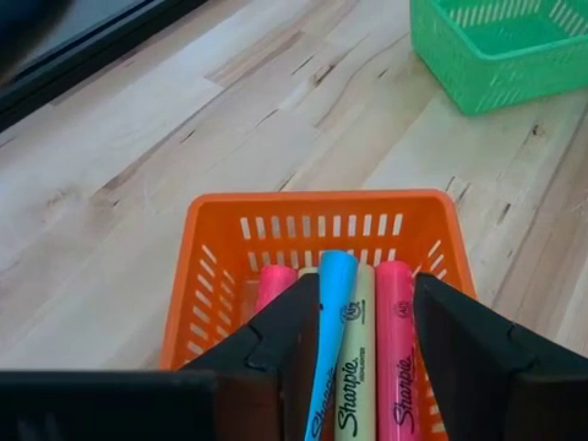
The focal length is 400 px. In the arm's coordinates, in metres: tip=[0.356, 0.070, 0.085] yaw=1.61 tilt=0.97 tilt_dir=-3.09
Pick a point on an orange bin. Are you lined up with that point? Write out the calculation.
Orange bin: pixel (306, 202)
Where the gripper would land if lowered vertically: (361, 369)
Offset right in the picture ≈ -0.023 m
Offset up in the picture ≈ 0.060 m
Picture right, in the arm's axes = (cos(yaw), sin(yaw)) = (cos(1.61), sin(1.61)) = (-0.039, 0.999)
Picture up, in the arm's axes = (-sin(yaw), cos(yaw)) = (-0.999, -0.039)
Move = offset right × picture right + offset up × picture up = -0.023 × (-0.039, 0.999) + 0.060 × (-0.999, -0.039) = (-0.059, -0.025) m
Goal = tip + move = (0.356, 0.070) + (-0.059, -0.025) = (0.297, 0.045) m
Length of the move = √((-0.059)² + (-0.025)²) = 0.064 m
Lined up (within 0.02 m)? 0.064 ≥ 0.02, so no
